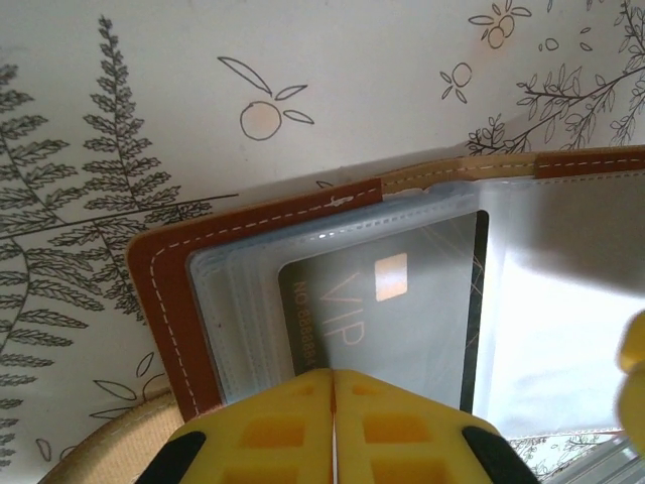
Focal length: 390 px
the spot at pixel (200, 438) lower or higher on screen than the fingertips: Lower.
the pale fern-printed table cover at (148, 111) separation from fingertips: 0.07 m.
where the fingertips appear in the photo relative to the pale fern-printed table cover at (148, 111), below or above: Below.
